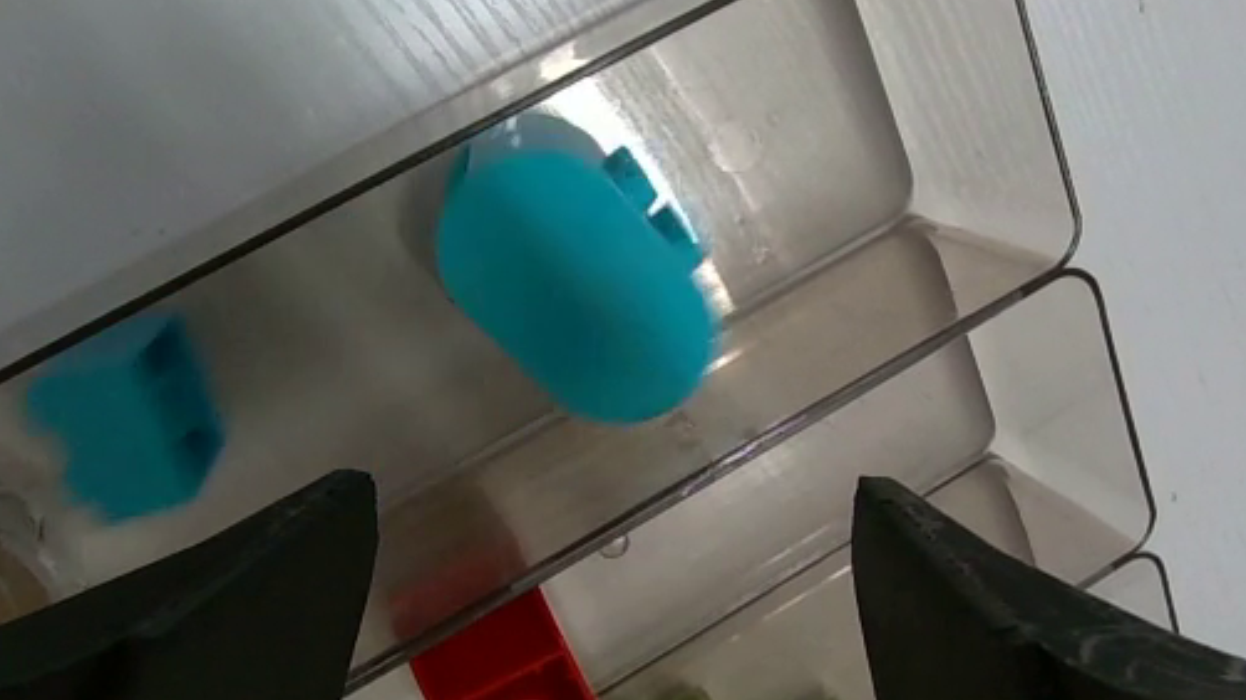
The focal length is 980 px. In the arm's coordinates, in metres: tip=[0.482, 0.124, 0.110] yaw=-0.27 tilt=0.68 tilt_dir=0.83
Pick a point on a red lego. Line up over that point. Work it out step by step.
Red lego: at (505, 688)
Going straight down, the gripper lands at: (492, 353)
Error right in the image ≈ -0.008 m
Error up in the image ≈ -0.065 m
Image right, in the arm's axes = (cos(yaw), sin(yaw)) = (cos(-0.27), sin(-0.27)) = (0.964, -0.267)
Image up, in the arm's axes = (-sin(yaw), cos(yaw)) = (0.267, 0.964)
Move = error right × image right + error up × image up = -0.008 × (0.964, -0.267) + (-0.065) × (0.267, 0.964) = (-0.025, -0.061) m
Goal = tip + move = (0.482, 0.124) + (-0.025, -0.061) = (0.457, 0.063) m
Length of the move = √((-0.025)² + (-0.061)²) = 0.066 m
Lined up before moving (within 0.02 m)? 0.066 ≥ 0.02, so no
